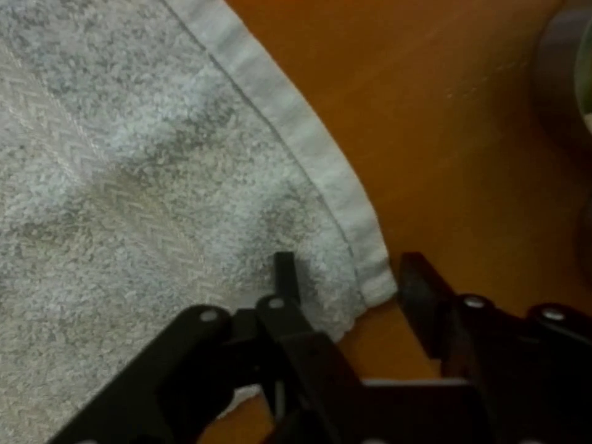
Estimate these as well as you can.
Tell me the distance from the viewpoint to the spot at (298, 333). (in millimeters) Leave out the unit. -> 106
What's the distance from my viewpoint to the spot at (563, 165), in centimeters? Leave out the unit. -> 17.3
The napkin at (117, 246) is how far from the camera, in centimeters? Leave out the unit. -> 16.5
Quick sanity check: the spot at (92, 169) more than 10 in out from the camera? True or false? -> False
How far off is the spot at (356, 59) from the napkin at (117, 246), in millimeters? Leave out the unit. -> 110
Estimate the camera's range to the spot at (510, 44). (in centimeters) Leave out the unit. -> 16.3
